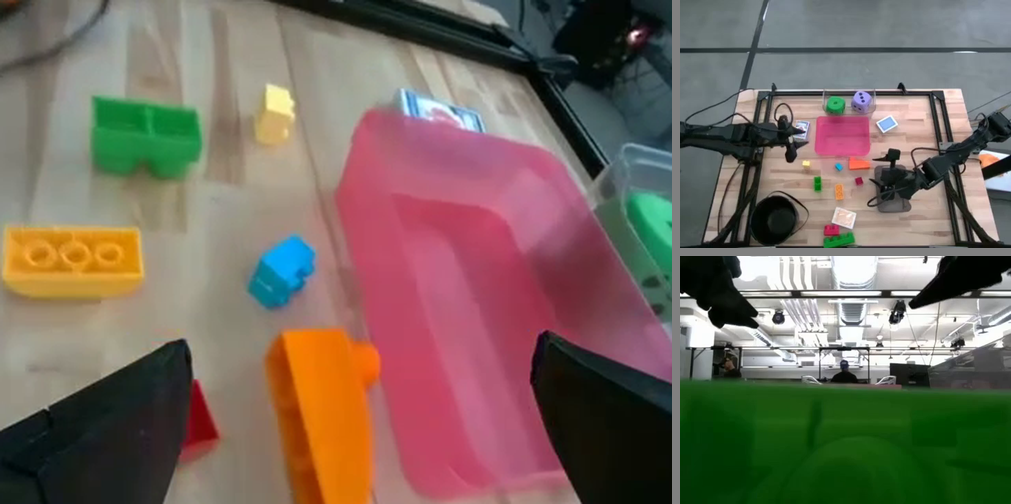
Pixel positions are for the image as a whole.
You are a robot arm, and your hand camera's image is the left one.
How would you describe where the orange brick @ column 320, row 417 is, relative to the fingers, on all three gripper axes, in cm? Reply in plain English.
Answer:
It needs 1.3 cm left, 9.3 cm down and 10.9 cm forward.
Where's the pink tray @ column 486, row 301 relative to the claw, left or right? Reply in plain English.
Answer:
Right for the pink tray @ column 486, row 301.
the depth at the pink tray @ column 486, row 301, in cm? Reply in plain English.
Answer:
38.3 cm or so.
